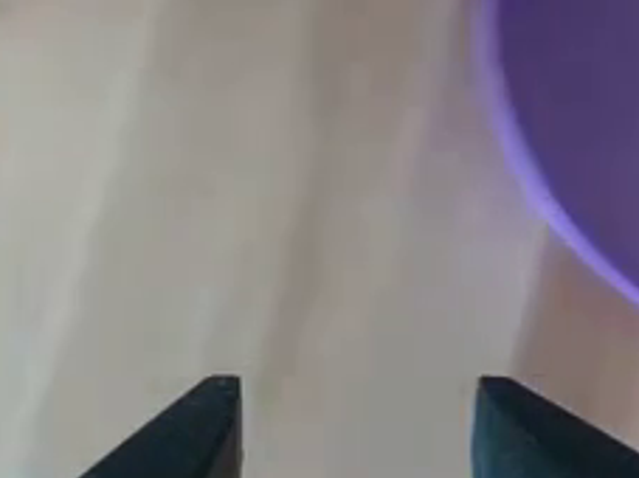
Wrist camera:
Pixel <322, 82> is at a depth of 29 cm.
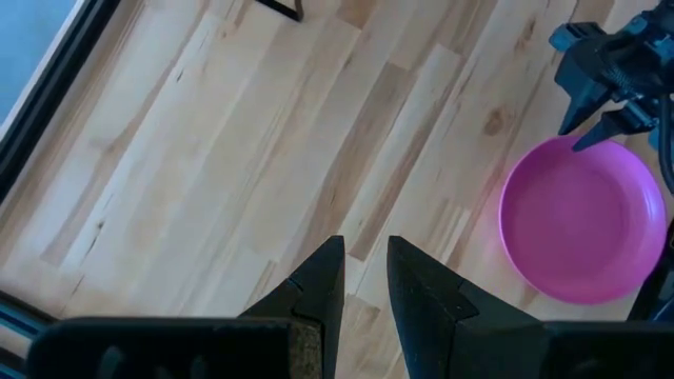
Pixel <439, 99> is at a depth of 42 cm.
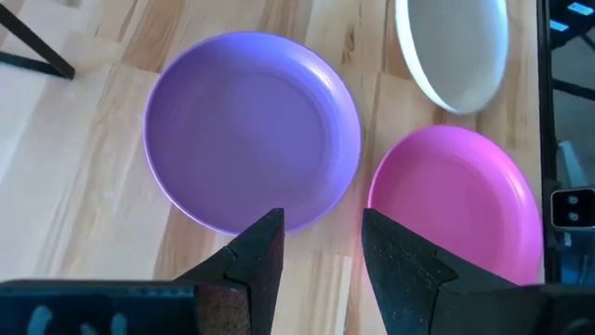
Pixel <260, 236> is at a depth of 8 cm.
